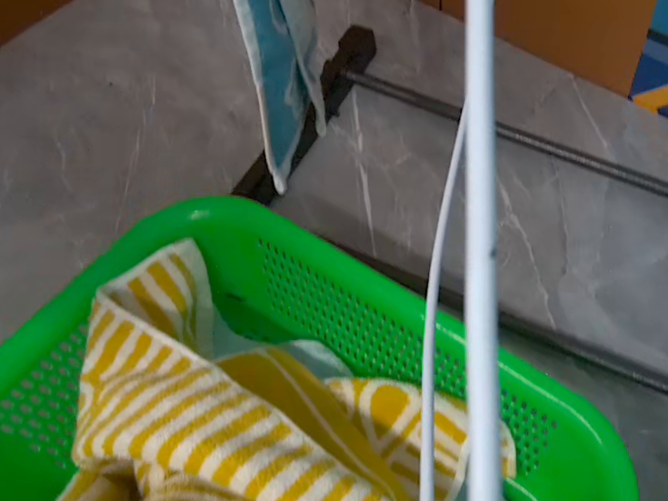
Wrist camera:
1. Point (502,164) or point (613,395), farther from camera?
Point (502,164).
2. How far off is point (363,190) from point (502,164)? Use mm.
136 millimetres.
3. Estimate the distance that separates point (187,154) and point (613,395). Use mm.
446 millimetres.
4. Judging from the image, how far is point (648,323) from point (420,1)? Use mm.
449 millimetres.
